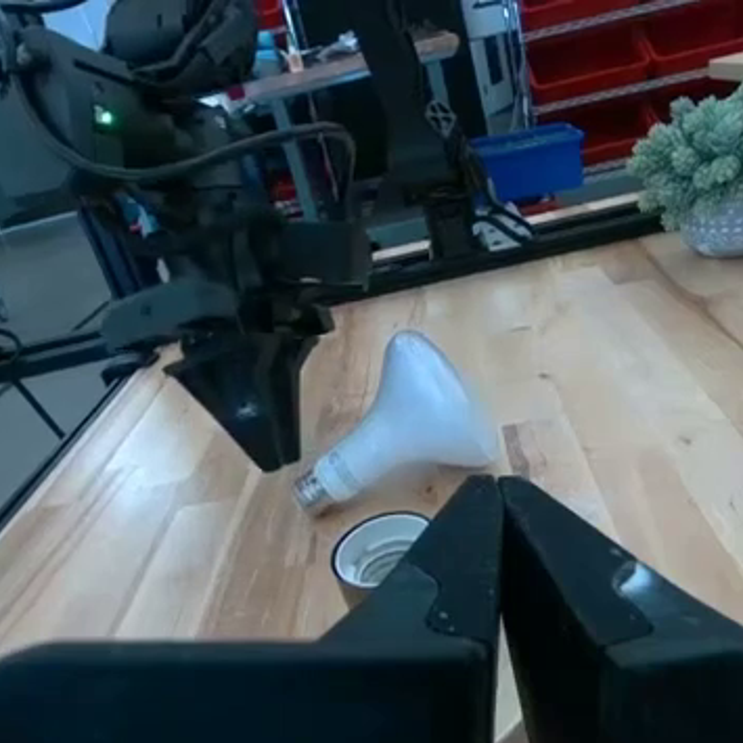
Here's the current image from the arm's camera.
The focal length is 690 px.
Under 100 millimeters from my fingertips to the white lightbulb at <425, 425>? Return a boolean.
false
